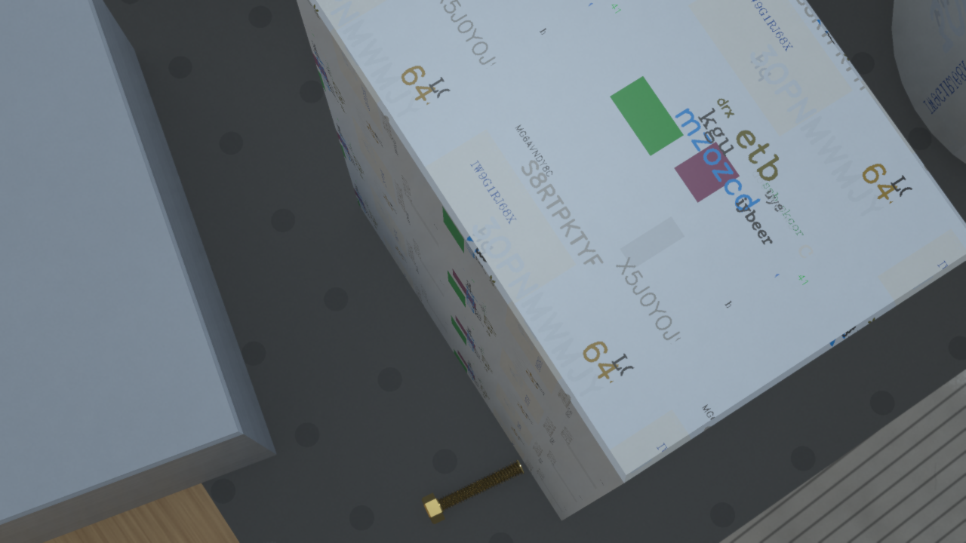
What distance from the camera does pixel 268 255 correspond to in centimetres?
40.1

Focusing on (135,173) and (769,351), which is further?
(135,173)

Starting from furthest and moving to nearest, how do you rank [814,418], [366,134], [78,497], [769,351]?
[814,418] > [78,497] > [366,134] > [769,351]

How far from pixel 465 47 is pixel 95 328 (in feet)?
0.439

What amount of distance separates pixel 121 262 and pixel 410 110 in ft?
0.405

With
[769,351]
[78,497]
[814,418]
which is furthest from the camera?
[814,418]

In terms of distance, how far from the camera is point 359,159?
1.064 feet

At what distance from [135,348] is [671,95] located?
14.8 cm

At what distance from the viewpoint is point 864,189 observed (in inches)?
9.33

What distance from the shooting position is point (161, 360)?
0.335 meters

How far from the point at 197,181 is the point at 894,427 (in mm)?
756

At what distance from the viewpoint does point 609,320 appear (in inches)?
9.17

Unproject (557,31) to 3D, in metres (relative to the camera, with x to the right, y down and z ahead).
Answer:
(0.012, -0.037, 0.241)

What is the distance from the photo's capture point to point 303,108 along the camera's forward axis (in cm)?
40.9

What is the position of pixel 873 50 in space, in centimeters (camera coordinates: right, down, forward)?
(10.4, -5.9, 41.3)

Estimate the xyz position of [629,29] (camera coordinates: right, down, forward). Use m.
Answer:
(0.023, -0.038, 0.242)

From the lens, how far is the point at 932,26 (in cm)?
37.5

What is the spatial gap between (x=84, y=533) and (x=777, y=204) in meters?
0.223

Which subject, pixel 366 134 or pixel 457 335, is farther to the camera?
pixel 457 335

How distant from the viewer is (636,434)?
9.04 inches

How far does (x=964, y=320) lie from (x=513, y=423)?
128mm

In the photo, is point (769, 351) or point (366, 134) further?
point (366, 134)

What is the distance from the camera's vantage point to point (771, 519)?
1048mm
